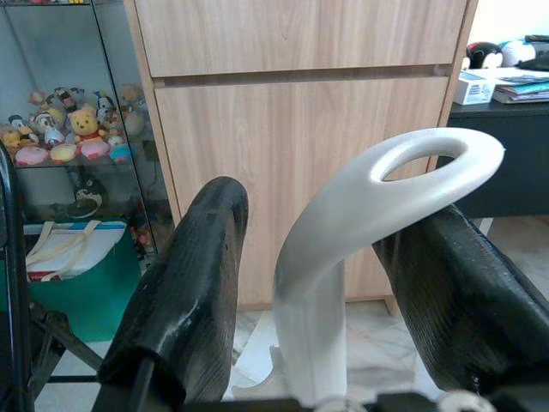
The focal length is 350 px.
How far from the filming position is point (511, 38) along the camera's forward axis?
3.767ft

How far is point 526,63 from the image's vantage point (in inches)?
42.77

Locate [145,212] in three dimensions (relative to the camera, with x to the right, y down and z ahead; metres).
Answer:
(-0.392, 0.026, 1.030)

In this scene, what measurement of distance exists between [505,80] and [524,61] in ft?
0.940

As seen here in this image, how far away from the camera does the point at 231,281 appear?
0.236ft

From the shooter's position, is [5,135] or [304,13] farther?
[5,135]

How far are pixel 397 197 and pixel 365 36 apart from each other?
61.5cm

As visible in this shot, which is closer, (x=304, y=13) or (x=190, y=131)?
(x=304, y=13)

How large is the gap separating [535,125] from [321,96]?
0.599 metres

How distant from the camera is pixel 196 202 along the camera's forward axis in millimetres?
79

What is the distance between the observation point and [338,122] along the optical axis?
0.678m

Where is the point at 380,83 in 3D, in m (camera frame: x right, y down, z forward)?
(0.191, -0.223, 0.641)

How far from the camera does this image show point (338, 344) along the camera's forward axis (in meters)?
0.106

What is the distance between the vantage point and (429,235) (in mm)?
63

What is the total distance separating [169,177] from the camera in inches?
28.59

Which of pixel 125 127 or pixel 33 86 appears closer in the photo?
pixel 125 127

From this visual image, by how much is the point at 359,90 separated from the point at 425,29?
0.144 metres
